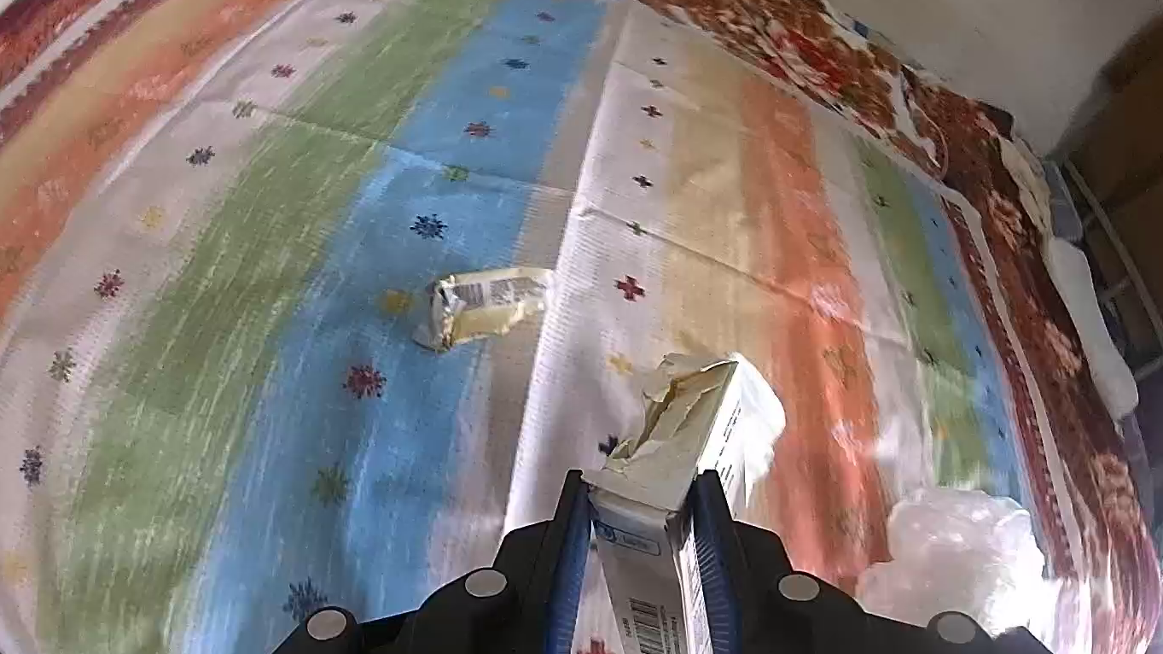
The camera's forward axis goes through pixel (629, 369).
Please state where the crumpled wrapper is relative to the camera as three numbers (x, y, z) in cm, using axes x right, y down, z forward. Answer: (-8.6, -3.1, 28.0)
